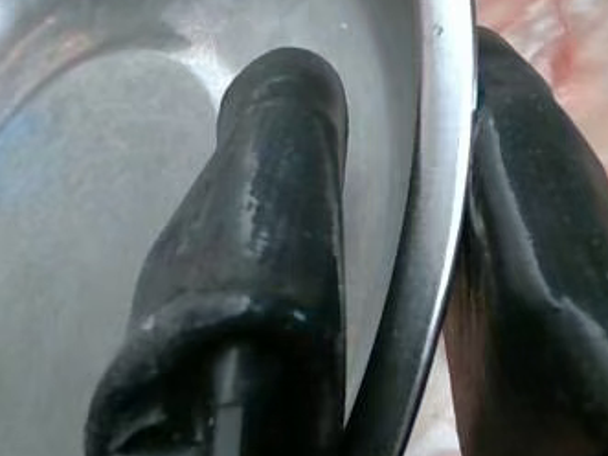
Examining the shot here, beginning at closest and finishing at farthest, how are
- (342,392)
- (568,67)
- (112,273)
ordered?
(342,392)
(112,273)
(568,67)

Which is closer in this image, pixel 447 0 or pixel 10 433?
pixel 447 0

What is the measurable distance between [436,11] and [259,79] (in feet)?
0.069

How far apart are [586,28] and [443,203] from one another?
42.2 centimetres

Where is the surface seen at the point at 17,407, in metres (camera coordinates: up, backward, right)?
(-0.033, -0.144, -0.053)

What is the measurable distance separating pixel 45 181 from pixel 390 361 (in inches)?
4.57

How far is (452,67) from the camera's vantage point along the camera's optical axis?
2.74 inches

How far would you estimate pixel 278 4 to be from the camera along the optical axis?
0.427ft

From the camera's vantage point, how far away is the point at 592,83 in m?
0.383

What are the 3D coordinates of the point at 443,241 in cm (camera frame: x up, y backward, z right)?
(-0.1, -6.5, 1.3)

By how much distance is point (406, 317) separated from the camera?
2.60 inches

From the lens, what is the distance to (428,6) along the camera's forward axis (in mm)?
74

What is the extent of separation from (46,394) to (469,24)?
105 millimetres

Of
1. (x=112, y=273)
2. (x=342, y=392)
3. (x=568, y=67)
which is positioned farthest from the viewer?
(x=568, y=67)

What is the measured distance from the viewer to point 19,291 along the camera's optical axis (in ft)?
0.504

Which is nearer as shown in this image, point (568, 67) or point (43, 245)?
point (43, 245)

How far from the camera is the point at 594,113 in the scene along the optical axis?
0.360 meters

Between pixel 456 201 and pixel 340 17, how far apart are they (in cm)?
6.0

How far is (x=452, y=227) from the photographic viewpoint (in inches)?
2.56

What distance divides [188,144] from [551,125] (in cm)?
8.1

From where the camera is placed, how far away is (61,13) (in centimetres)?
17.8

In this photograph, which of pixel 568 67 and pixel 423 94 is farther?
pixel 568 67

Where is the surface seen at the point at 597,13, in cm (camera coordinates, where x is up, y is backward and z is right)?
(13.5, -44.3, 18.6)
